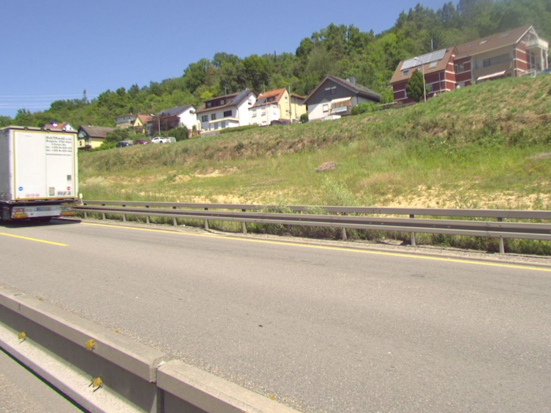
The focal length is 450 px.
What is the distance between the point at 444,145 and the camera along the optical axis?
30227 millimetres

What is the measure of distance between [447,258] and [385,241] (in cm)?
227

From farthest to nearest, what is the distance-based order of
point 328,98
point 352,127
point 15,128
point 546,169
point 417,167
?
1. point 328,98
2. point 352,127
3. point 417,167
4. point 546,169
5. point 15,128

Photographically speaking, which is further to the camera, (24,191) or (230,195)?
(230,195)

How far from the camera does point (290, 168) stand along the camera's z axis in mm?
43097

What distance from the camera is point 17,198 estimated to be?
17682 mm

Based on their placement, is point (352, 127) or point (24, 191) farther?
point (352, 127)

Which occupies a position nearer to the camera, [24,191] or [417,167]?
[24,191]

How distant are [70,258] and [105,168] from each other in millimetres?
75252

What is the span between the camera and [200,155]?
67576mm

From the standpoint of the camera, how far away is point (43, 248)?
12229mm

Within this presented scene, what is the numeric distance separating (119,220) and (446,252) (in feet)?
51.3

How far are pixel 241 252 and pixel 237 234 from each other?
14.9 feet

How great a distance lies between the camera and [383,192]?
877 inches

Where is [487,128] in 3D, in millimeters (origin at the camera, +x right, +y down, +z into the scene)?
(13808, -4876, 28234)

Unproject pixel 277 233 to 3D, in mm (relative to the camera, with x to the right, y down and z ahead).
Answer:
(68, 767, 13346)

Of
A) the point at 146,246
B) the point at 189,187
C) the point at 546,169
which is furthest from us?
the point at 189,187

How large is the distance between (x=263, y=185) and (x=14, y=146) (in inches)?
719

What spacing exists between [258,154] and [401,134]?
25.6m

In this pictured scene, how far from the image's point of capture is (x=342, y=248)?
1064cm

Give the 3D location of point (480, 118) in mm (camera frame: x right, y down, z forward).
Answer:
(14482, -6077, 30737)

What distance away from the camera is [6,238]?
15274 mm

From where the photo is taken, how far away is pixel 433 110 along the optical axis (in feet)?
122
